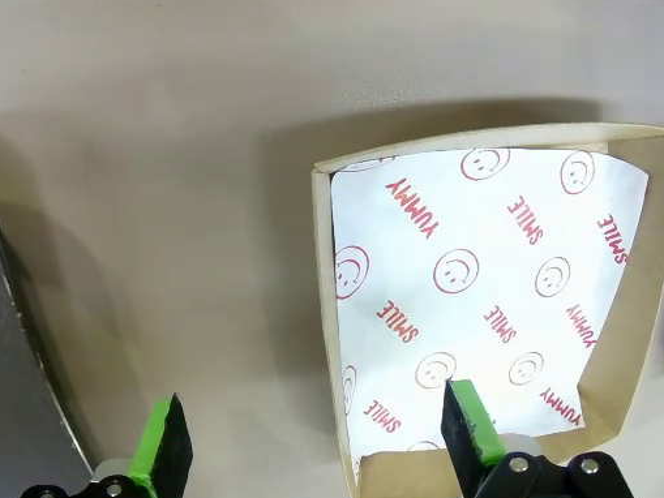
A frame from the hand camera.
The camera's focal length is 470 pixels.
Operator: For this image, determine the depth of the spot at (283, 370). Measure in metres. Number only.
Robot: 0.172
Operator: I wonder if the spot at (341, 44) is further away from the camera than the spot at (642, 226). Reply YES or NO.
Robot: NO
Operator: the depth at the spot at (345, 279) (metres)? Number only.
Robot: 0.157
